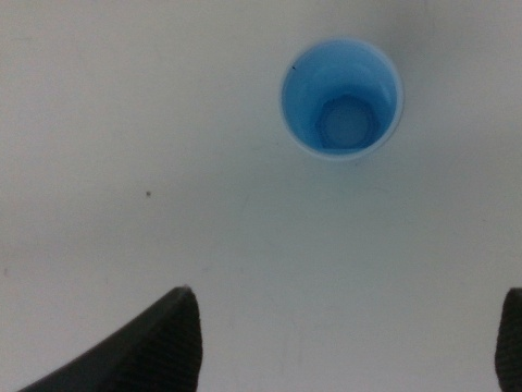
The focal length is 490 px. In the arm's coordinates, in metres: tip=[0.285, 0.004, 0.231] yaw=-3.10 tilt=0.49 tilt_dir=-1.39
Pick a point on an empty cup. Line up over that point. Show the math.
Empty cup: at (342, 100)
Where the gripper would land: (355, 289)
Offset right in the picture ≈ -0.009 m
Offset up in the picture ≈ 0.131 m
Picture right, in the arm's axes = (cos(yaw), sin(yaw)) = (cos(-3.10), sin(-3.10)) = (-0.999, -0.042)
Picture up, in the arm's axes = (-sin(yaw), cos(yaw)) = (0.042, -0.999)
Move = offset right × picture right + offset up × picture up = -0.009 × (-0.999, -0.042) + 0.131 × (0.042, -0.999) = (0.014, -0.130) m
New position = tip + move = (0.285, 0.004) + (0.014, -0.130) = (0.299, -0.126) m
Length of the move = √(0.014² + (-0.130)²) = 0.131 m
Lined up already (within 0.02 m)? 0.131 ≥ 0.02, so no
